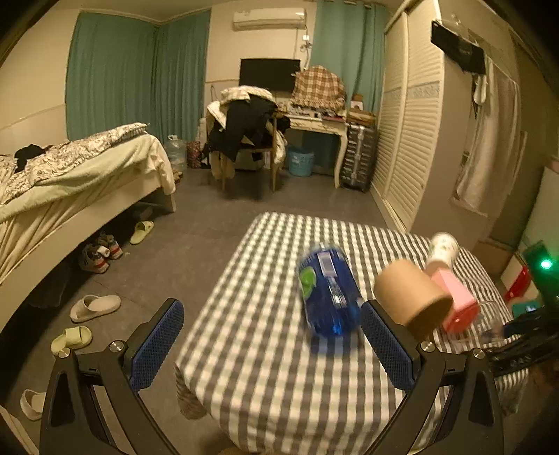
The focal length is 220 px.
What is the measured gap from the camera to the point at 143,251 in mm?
1089

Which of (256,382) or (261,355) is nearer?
(256,382)

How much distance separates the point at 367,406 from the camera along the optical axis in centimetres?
14.9

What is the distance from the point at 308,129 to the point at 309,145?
40.1 centimetres

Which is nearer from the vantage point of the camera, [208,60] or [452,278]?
[452,278]

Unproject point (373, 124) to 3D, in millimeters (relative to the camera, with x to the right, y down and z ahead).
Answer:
(1037, -1169, 1785)

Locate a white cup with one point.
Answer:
[444,249]

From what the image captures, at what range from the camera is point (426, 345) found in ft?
0.203

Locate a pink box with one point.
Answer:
[457,301]

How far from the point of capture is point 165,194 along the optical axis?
1.340 metres

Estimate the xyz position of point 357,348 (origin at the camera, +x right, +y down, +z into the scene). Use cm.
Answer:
(9.8, 12.4, 20.9)

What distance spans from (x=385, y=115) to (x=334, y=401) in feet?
7.809

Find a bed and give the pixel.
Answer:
(70, 182)

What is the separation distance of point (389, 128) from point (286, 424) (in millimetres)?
2188

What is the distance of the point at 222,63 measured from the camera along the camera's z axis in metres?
2.009

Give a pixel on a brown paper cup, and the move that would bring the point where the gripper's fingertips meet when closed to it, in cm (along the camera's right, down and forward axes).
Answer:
(412,298), offset (14.8, 2.6, 5.4)

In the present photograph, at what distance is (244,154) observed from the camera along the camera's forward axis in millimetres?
2179

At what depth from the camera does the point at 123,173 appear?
2.974ft

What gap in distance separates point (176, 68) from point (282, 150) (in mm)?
2325

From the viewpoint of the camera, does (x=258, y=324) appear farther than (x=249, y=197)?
No

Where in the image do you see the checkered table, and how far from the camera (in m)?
(266, 368), 0.191 m

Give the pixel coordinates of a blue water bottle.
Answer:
(328, 294)

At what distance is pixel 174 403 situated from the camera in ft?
1.604
